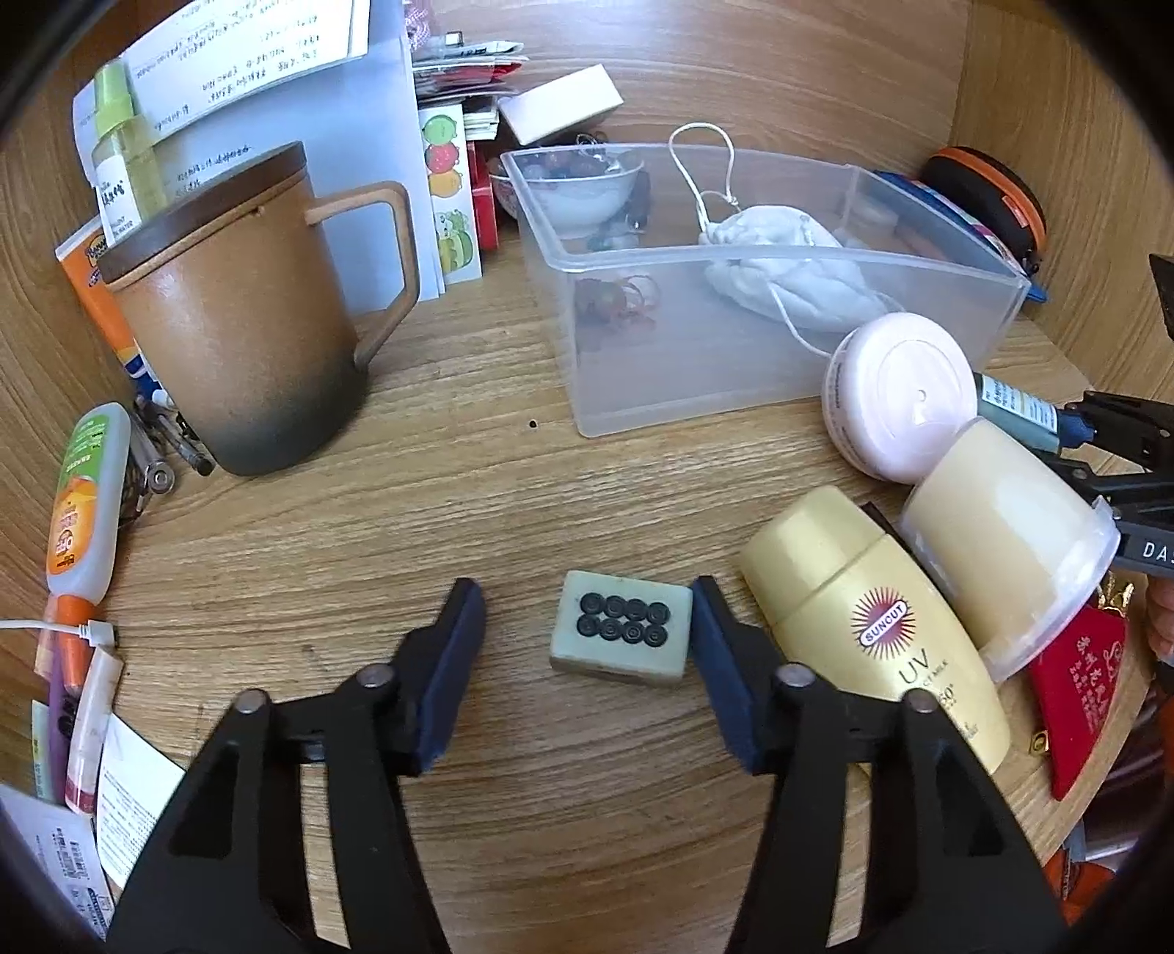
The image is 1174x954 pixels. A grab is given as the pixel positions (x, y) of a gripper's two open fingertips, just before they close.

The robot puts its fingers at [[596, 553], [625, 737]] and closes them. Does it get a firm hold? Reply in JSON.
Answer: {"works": true}

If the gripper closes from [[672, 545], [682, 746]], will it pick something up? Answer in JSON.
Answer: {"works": true}

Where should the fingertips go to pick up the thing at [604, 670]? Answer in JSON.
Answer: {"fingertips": [[619, 726], [629, 561]]}

